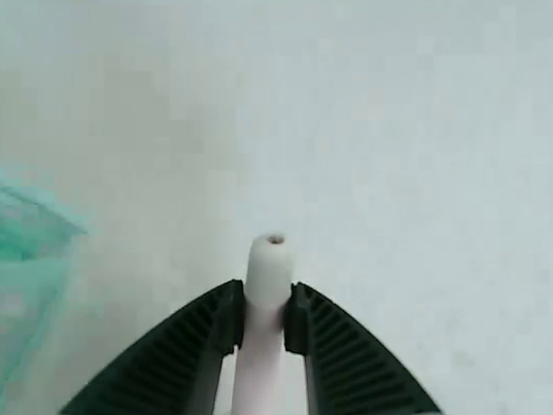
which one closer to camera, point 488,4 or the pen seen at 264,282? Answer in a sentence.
Of point 488,4 and the pen seen at 264,282, the shallower in depth is the pen seen at 264,282.
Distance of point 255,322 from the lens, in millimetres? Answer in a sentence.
Point 255,322 lies at roughly 134 millimetres from the camera.
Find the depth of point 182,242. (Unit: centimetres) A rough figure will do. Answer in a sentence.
Point 182,242 has a depth from the camera of 21 centimetres.
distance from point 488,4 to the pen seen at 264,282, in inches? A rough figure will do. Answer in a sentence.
The pen seen at 264,282 lies at a distance from point 488,4 of about 6 inches.
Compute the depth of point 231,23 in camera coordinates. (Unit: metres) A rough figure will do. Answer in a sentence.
In this image, the depth of point 231,23 is roughly 0.21 metres.
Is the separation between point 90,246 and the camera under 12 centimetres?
No.
